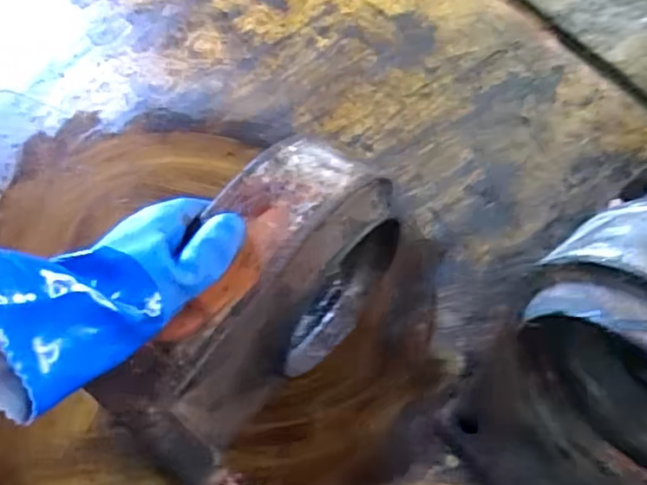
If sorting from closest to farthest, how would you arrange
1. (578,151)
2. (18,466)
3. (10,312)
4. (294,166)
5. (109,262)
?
1. (10,312)
2. (109,262)
3. (294,166)
4. (18,466)
5. (578,151)

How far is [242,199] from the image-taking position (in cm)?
49.3

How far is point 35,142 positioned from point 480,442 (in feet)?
2.223

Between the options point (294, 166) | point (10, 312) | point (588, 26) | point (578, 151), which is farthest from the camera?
point (588, 26)

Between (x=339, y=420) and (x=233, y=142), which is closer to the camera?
(x=339, y=420)

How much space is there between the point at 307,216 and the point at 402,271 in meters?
0.272

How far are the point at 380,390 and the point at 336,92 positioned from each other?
17.78 inches

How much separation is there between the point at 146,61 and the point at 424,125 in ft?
1.399

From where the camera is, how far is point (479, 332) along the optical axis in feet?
2.238

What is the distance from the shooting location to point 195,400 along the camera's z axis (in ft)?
1.500

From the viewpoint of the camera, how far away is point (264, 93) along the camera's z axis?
0.893 meters

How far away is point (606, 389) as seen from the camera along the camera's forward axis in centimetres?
52.9

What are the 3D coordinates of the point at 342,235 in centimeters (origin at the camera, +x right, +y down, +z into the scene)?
(1.5, -0.6, 50.2)

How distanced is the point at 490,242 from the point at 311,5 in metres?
0.515

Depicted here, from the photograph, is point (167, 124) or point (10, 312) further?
point (167, 124)

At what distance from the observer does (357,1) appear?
1.006 metres

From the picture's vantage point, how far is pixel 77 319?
1.264 ft

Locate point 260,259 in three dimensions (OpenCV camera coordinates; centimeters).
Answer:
(-4.7, 1.3, 46.5)

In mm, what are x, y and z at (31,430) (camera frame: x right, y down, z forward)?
(-291, 187, 619)

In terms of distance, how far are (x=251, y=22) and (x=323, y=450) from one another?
67.0 centimetres

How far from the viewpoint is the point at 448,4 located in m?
0.997

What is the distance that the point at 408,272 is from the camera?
2.382 ft
